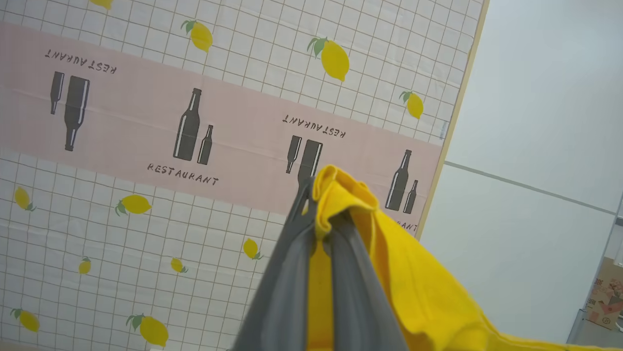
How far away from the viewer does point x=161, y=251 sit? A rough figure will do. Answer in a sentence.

In this image, the depth of point x=161, y=251 is roughly 62 cm.

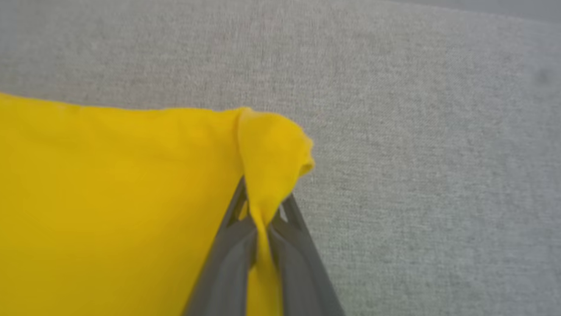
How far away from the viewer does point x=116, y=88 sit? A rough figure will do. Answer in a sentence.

In this image, the depth of point x=116, y=88 is roughly 15 cm.

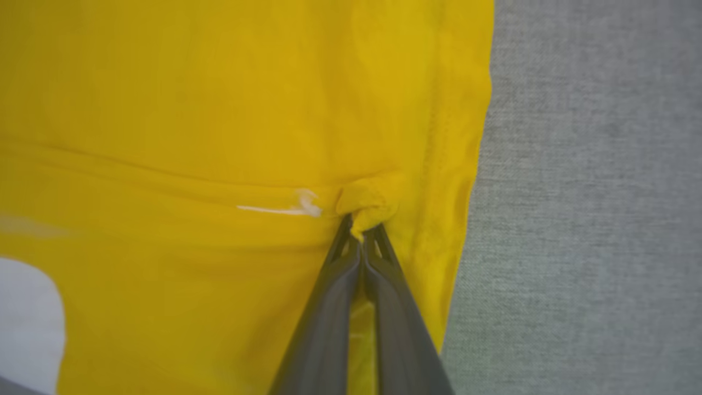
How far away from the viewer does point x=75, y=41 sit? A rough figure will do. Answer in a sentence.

In this image, the depth of point x=75, y=41 is roughly 9 cm.

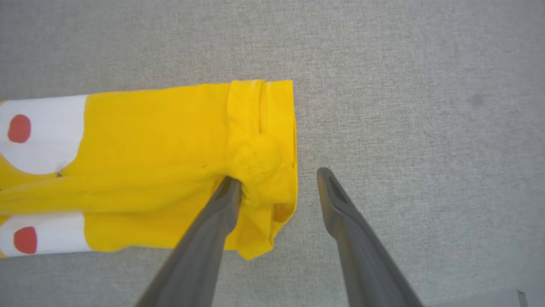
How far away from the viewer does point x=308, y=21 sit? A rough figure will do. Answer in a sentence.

In this image, the depth of point x=308, y=21 is roughly 15 cm.

